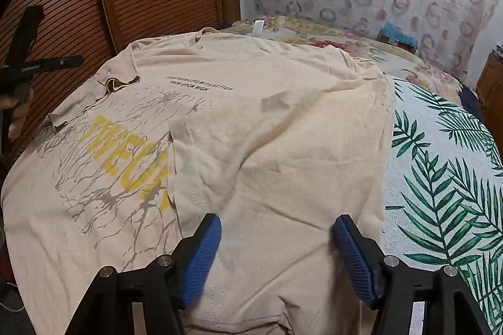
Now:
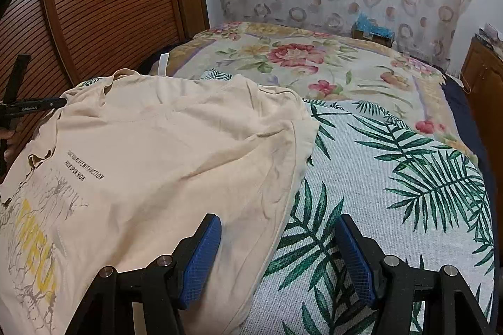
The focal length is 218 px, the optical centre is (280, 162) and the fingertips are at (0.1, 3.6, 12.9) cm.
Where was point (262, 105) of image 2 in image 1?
[354, 66]
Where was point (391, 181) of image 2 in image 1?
[438, 119]
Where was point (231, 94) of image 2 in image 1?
[329, 56]
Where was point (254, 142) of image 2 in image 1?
[362, 81]
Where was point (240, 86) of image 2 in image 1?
[335, 52]
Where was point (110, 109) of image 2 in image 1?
[210, 52]
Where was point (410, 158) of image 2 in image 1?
[446, 111]
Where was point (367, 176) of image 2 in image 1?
[426, 114]
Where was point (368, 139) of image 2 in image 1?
[421, 96]
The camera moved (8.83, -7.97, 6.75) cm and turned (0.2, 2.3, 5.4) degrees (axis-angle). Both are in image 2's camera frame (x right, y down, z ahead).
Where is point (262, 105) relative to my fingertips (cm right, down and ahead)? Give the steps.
Match in image 1: (354, 66)
Lens distortion: too large to triangulate
Depth by eye ≈ 18.5 cm
Right of the camera ≈ -1.6 cm
Down from the camera ≈ -5.0 cm
From the fingertips = (right, down, depth) - fingertips = (-1.6, -5.0, 18.5) - (0.1, 3.6, 12.9) = (-1.7, -8.6, 5.6) cm
If I closed now, would that point be between the fingertips? no
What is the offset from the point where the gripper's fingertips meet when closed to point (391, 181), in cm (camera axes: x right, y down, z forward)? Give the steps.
Match in image 1: (438, 119)
Lens distortion: too large to triangulate
Depth by eye ≈ 13.9 cm
Right of the camera ≈ 7.8 cm
Down from the camera ≈ 1.3 cm
From the fingertips = (right, down, depth) - fingertips = (7.8, 1.3, 13.9) - (0.1, 3.6, 12.9) = (7.7, -2.3, 1.0) cm
If I closed now, would that point be between the fingertips? no
